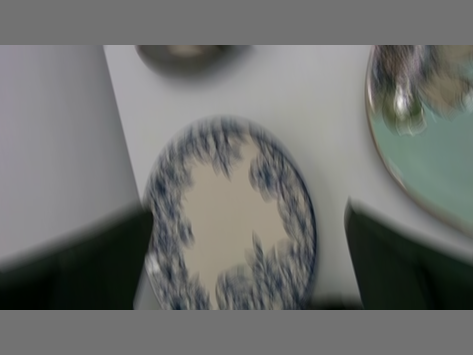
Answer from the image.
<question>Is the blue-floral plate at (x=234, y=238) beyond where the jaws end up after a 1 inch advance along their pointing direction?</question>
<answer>yes</answer>
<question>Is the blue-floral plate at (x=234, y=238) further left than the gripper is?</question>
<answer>yes</answer>
